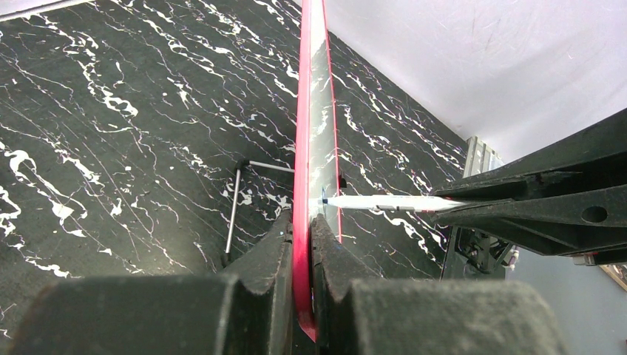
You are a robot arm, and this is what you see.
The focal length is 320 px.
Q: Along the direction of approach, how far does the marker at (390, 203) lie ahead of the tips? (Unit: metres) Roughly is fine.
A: The marker at (390, 203): 0.04 metres.
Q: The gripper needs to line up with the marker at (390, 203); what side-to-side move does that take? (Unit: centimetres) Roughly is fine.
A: From here, 5 centimetres right.
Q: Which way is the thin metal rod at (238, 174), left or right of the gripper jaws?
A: Pretty sure it's left.
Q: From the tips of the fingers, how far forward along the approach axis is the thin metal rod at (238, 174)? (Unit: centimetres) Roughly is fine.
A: 21 centimetres from the fingertips.
